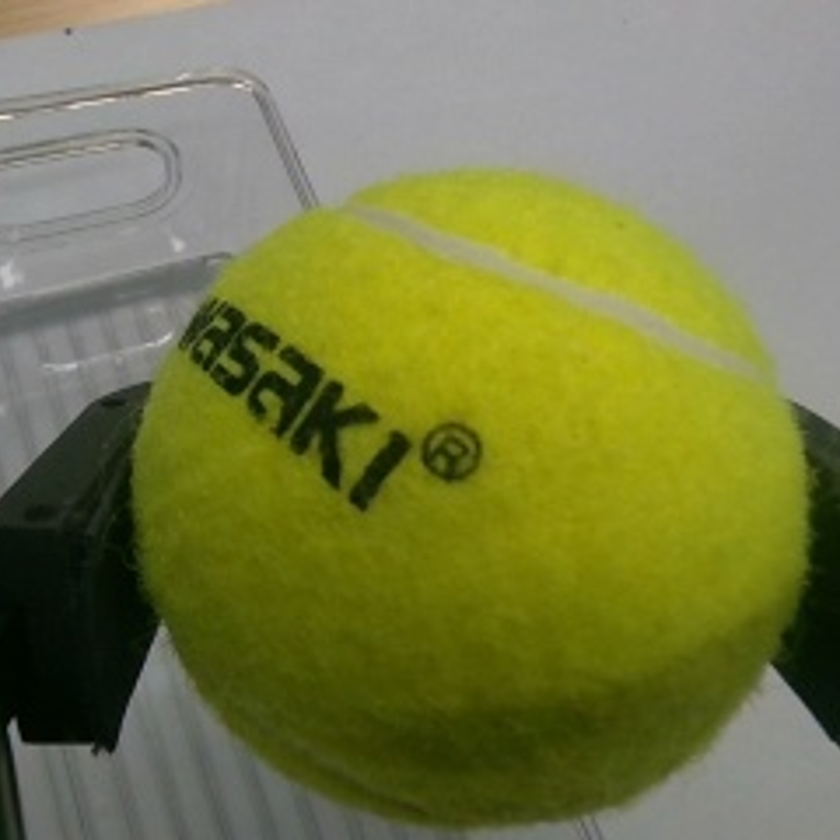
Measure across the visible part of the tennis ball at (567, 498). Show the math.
Actual size: about 5.0 cm
Endpoints: (134, 498), (806, 498)
Size in pixels = 806 - 134 = 672 px
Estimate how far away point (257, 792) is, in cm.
19.9
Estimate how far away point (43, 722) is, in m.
0.073
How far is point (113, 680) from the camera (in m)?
0.076
